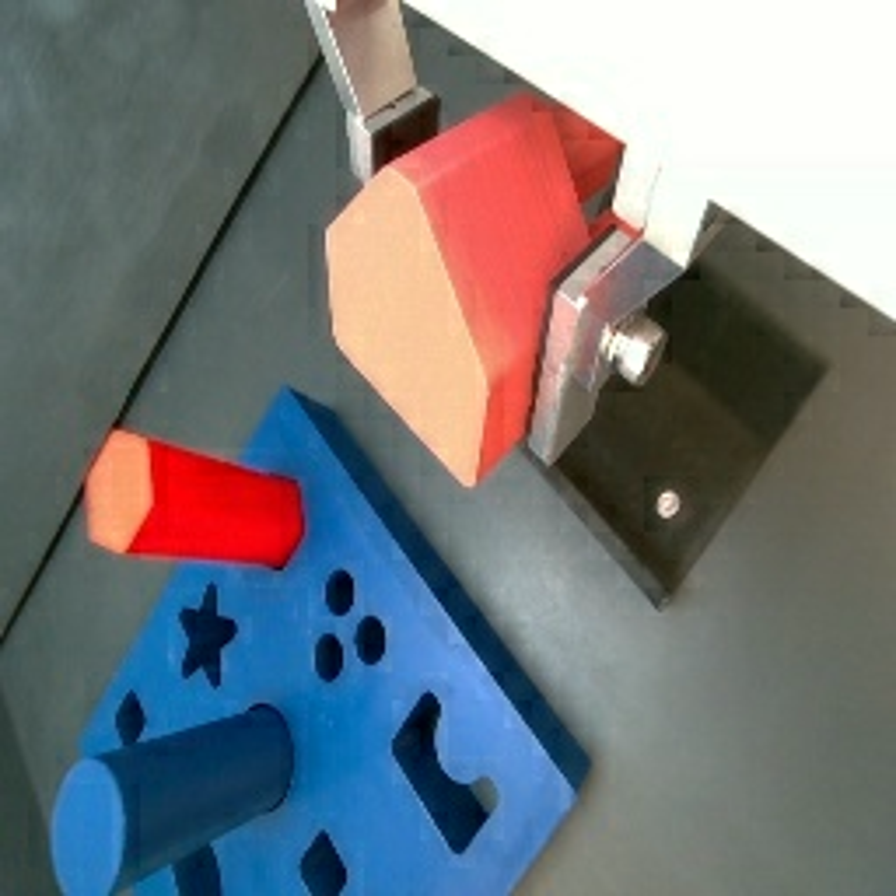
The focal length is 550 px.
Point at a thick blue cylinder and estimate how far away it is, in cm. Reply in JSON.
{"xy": [124, 817], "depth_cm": 20.5}
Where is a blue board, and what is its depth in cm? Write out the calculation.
Position in the image: (428, 761)
Endpoints: (158, 608), (549, 835)
Apparent span = √((549 − 158)² + (835 − 608)²) = 452 px
Physical span ≈ 25.3 cm
Depth = focal length × physical span / apparent span = 550 × 25.3 / 452 = 30.8 cm
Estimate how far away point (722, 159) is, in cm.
6.7
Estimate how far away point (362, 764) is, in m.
0.28
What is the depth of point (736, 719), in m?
0.26
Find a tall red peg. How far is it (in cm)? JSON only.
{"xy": [145, 495], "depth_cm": 22.1}
